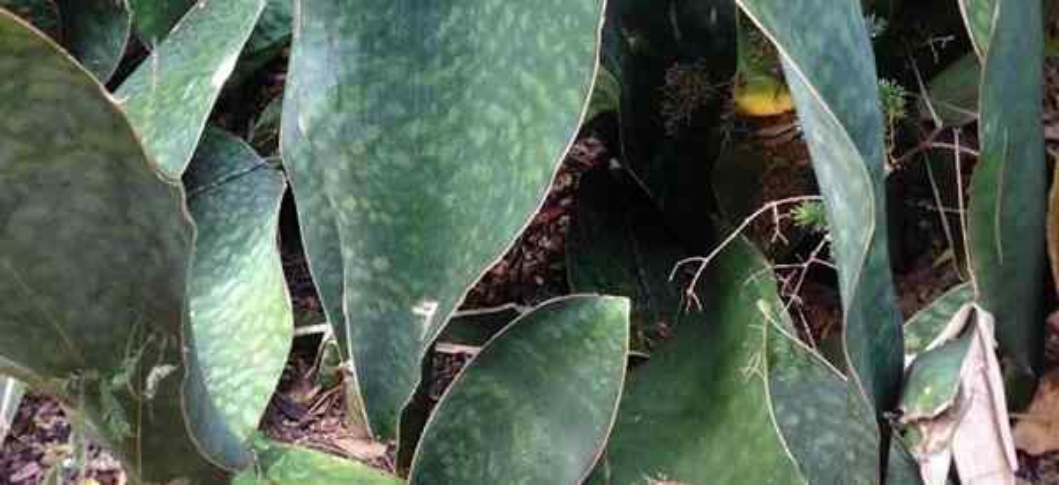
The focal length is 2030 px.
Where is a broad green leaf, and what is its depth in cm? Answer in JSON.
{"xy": [235, 295], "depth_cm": 142.9}
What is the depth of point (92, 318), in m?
1.19
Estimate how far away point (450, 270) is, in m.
1.25
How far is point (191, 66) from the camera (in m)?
1.47
